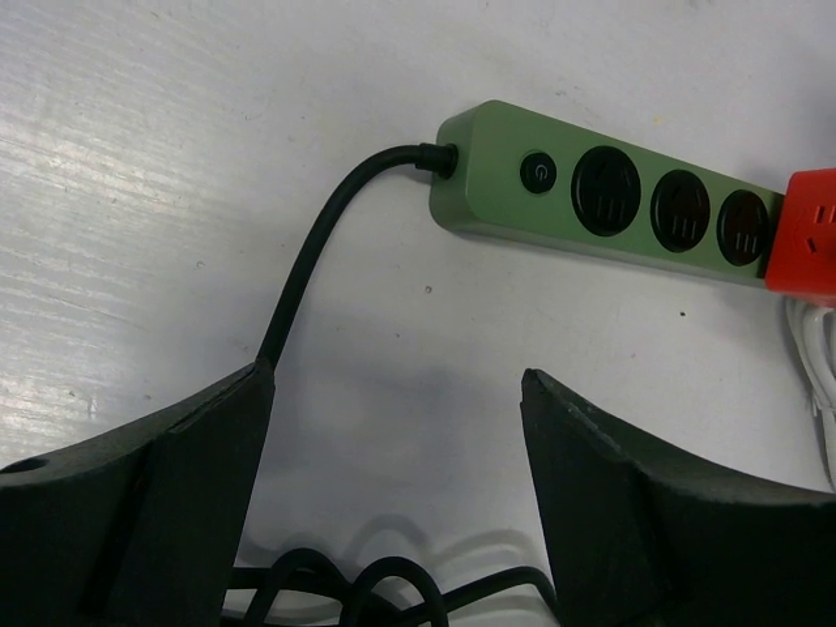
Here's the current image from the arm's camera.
**If the arm picks up objects in order from the left of the image to the right, which does it grab first, the green power strip or the red cube-shaped socket block at (802, 260)?**
the green power strip

**Should the camera pan left to bring the red cube-shaped socket block at (802, 260) to the centre of the shot?**
no

